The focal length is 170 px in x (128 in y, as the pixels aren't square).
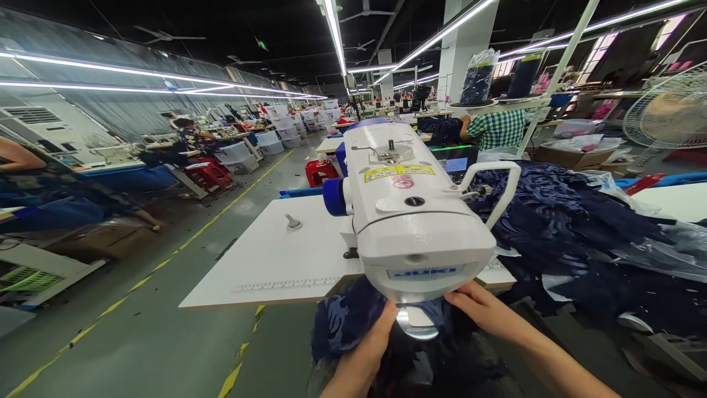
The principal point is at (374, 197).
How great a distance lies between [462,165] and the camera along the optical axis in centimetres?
40.4

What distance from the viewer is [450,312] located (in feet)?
0.783

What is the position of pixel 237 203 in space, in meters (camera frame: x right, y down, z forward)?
(-2.034, 0.123, 2.589)

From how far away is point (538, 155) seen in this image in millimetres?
1808

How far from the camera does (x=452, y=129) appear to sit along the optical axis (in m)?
1.658

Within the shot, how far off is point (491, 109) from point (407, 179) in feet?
1.786

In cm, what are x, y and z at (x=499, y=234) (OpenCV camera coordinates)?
(27.0, 10.5, 37.6)

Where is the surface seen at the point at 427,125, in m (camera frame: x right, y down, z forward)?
(0.515, -0.927, 1.696)

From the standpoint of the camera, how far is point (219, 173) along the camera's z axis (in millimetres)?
3654

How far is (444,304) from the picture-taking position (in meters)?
0.244

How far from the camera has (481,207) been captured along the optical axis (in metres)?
0.439

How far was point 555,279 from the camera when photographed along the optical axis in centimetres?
34.1

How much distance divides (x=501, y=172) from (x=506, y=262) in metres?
0.311

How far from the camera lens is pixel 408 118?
2095 mm
